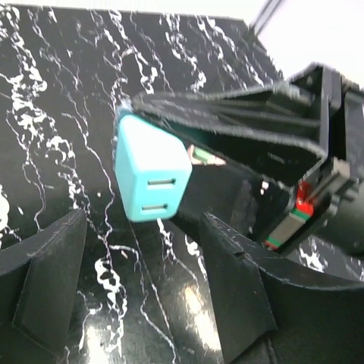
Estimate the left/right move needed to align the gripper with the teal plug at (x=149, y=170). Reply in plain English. It comes to 0.003 m right.
